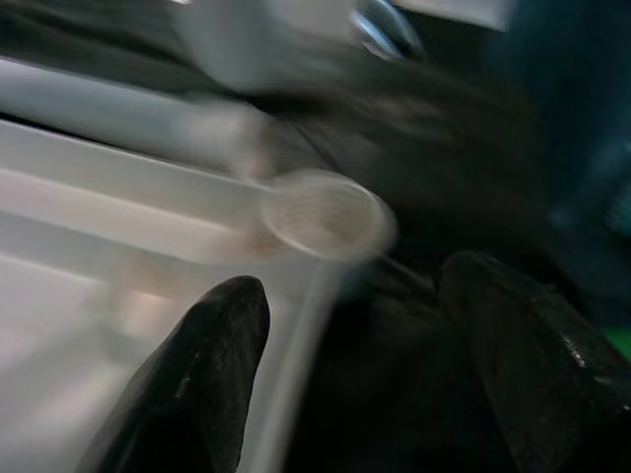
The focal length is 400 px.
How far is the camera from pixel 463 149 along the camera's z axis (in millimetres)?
306

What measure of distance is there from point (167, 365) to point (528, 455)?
0.063 meters

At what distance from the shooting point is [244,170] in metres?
0.228

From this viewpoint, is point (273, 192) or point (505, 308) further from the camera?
point (273, 192)

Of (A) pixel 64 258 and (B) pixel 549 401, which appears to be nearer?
(B) pixel 549 401

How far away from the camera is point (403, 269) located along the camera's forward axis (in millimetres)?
224

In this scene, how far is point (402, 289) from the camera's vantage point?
0.707 ft

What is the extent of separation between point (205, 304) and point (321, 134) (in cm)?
22.6

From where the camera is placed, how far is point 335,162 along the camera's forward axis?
0.885 feet

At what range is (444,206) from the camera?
10.41 inches

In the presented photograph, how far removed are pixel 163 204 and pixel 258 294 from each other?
0.450 ft

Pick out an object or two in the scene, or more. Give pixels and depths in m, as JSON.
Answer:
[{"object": "socket", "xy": [324, 216], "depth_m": 0.208}]

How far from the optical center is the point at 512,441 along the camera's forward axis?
0.074 meters

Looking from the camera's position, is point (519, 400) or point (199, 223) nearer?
point (519, 400)

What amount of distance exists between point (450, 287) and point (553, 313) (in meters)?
0.031

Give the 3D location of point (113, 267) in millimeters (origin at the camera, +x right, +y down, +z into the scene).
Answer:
(-96, 13, 182)

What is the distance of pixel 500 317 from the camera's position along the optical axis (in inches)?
3.04

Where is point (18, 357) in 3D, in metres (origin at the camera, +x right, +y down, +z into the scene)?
(-0.118, 0.045, 0.153)
